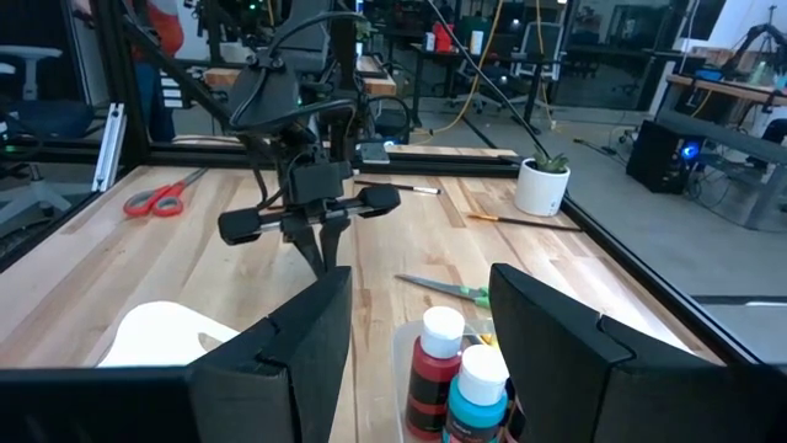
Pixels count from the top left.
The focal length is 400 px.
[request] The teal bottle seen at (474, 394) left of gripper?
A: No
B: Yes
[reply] A: No
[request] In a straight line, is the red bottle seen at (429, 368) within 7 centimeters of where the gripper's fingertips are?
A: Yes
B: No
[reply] B: No
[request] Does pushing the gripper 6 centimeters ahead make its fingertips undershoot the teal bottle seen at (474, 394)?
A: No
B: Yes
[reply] B: Yes
